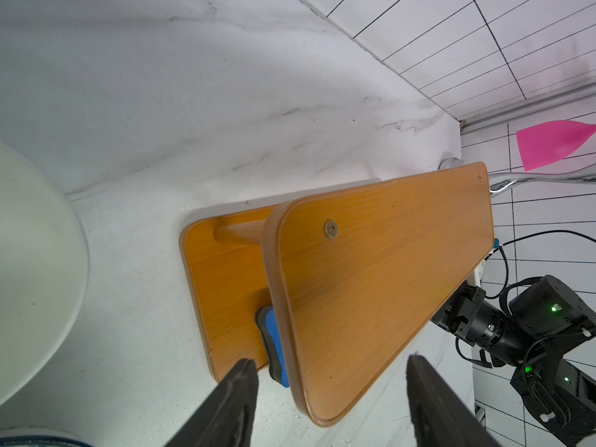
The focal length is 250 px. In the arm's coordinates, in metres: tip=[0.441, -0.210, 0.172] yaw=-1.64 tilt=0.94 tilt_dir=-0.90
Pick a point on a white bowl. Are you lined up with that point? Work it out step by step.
White bowl: pixel (30, 295)
Going straight down, the gripper lands at: (303, 358)
Error right in the picture ≈ -0.084 m
Error up in the picture ≈ 0.021 m
Picture right, in the arm's axes = (cos(yaw), sin(yaw)) = (cos(-1.64), sin(-1.64)) = (-0.069, -0.998)
Picture up, in the arm's axes = (-sin(yaw), cos(yaw)) = (0.998, -0.069)
Move = error right × picture right + error up × picture up = -0.084 × (-0.069, -0.998) + 0.021 × (0.998, -0.069) = (0.027, 0.082) m
Target = tip + move = (0.441, -0.210) + (0.027, 0.082) = (0.468, -0.128) m
Distance to move = √(0.027² + 0.082²) = 0.086 m
Lined up (within 0.02 m)? 0.086 ≥ 0.02, so no
